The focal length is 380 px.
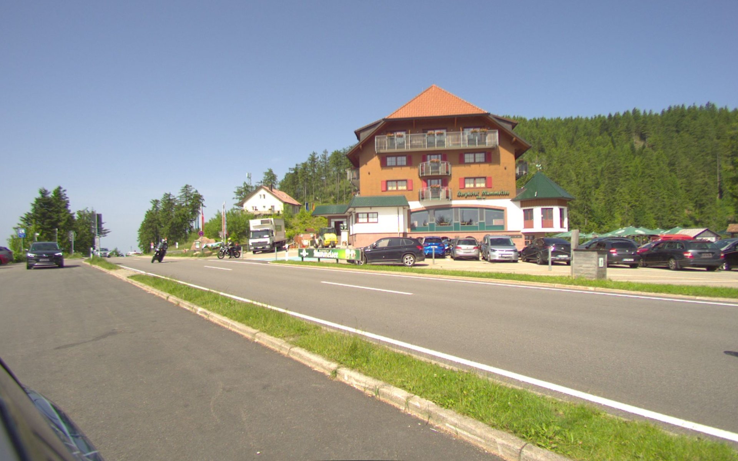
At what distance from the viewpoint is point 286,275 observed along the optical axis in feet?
51.0

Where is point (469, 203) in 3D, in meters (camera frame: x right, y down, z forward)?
(12.48, -2.89, 44.85)

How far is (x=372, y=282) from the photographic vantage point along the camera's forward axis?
12.2 metres

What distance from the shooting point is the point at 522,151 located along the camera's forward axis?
44890mm

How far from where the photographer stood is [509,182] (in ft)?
145

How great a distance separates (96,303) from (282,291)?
14.5ft

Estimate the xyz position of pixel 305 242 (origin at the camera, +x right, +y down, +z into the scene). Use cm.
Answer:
(-782, 178, 5185)

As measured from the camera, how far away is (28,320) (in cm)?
735

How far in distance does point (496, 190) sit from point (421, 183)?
8.65m

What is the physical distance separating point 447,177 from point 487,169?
470cm

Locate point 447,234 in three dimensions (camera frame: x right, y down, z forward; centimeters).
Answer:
(996, 63, 4509)

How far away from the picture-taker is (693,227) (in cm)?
3937

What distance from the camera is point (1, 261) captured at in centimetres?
2902

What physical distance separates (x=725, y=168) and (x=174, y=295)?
2453 inches

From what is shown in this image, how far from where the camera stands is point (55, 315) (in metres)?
7.79

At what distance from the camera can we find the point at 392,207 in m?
44.0

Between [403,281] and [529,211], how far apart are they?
35690 mm

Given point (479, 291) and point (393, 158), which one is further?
point (393, 158)

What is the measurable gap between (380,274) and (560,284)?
6.97 meters

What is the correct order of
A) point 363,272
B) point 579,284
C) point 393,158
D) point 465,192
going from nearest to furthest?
point 579,284, point 363,272, point 465,192, point 393,158

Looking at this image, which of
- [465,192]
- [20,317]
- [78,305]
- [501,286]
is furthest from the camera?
[465,192]

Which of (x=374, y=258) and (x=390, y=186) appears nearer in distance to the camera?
(x=374, y=258)

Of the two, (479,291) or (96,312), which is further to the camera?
(479,291)
